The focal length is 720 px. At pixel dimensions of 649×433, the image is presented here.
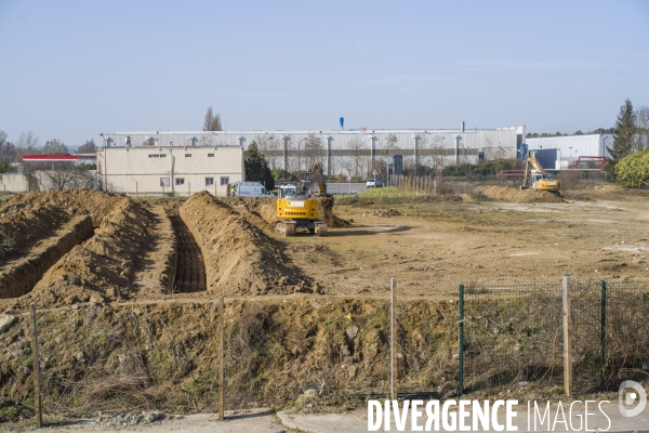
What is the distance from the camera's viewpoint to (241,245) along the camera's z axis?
2277 cm

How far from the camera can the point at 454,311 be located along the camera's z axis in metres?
12.0

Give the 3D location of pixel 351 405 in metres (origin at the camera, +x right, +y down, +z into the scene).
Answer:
(0.36, 2.57, 9.73)

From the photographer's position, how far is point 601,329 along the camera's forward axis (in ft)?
34.9

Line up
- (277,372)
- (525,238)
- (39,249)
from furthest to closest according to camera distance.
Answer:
(525,238) > (39,249) > (277,372)

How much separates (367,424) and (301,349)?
2353mm

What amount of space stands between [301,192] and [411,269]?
12.5 meters

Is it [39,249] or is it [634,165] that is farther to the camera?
[634,165]

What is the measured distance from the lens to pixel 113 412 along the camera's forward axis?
9883 mm

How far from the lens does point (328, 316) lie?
1186 centimetres

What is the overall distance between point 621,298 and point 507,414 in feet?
10.4

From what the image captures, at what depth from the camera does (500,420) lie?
30.6 ft

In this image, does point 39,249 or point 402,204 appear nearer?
point 39,249

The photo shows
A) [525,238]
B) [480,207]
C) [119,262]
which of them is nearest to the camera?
[119,262]

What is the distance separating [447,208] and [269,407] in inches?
1528

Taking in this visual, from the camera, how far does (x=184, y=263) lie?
84.1 ft

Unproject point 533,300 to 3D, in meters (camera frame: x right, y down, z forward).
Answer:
(3.39, 1.36, 11.59)

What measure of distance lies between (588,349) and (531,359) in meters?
0.87

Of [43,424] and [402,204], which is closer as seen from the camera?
[43,424]

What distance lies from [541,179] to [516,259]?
3601cm

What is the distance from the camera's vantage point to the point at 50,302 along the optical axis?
44.1ft

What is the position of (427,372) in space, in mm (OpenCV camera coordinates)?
(1540, 2331, 10672)

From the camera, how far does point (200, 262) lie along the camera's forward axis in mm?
26047
